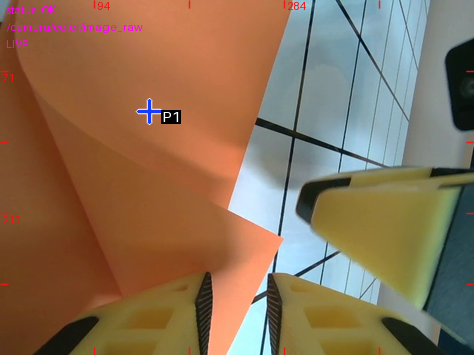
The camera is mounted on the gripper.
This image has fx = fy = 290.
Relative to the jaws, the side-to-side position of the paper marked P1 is 0.030 m left.
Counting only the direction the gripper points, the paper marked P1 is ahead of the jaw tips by 0.026 m.
